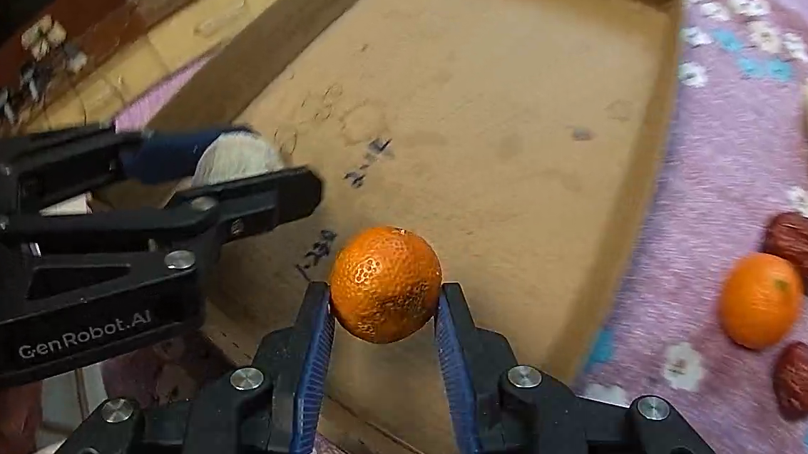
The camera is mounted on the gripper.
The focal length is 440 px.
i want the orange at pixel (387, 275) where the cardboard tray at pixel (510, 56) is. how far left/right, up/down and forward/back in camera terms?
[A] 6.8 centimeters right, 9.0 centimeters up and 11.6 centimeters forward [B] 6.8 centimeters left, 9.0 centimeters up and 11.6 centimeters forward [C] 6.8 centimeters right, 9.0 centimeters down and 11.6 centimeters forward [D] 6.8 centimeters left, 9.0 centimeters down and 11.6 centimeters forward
[A] 6.8 centimeters right, 9.0 centimeters up and 11.6 centimeters forward

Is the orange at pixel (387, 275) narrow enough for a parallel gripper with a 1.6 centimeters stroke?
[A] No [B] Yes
[A] No

